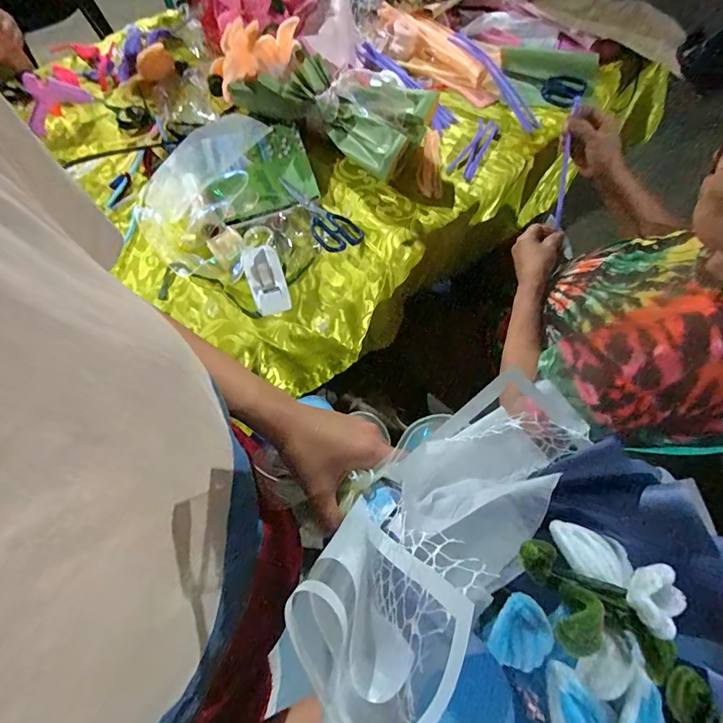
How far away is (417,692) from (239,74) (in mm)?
843

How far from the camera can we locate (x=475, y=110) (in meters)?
0.80

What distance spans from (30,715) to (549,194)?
3.913 ft

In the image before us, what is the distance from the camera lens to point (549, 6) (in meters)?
0.79

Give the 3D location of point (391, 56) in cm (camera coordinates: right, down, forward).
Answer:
(6.3, -64.4, 86.6)

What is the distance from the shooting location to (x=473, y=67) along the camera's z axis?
0.81 meters

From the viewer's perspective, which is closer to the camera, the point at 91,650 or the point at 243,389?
the point at 91,650

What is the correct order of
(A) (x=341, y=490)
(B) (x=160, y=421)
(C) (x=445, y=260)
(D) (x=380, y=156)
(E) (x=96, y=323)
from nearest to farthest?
(E) (x=96, y=323) → (B) (x=160, y=421) → (A) (x=341, y=490) → (D) (x=380, y=156) → (C) (x=445, y=260)

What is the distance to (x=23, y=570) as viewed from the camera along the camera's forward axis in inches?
6.02

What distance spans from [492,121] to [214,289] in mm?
600

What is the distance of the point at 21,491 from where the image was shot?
0.522 ft

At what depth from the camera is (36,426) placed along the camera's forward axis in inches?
6.61

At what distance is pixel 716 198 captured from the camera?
438 mm

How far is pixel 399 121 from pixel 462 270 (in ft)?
1.01

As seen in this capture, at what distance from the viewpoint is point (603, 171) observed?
716 millimetres

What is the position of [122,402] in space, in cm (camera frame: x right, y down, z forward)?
(-11.2, 1.9, 20.2)

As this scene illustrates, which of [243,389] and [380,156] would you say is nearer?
[243,389]

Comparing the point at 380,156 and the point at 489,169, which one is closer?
the point at 380,156

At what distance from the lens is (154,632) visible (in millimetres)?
194

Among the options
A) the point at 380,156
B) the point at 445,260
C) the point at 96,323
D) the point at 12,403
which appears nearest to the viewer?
the point at 12,403

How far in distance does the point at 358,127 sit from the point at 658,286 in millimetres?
510

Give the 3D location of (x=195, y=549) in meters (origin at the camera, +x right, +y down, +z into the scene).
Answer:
(-0.090, 0.102, 0.237)

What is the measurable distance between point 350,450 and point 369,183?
0.53 m
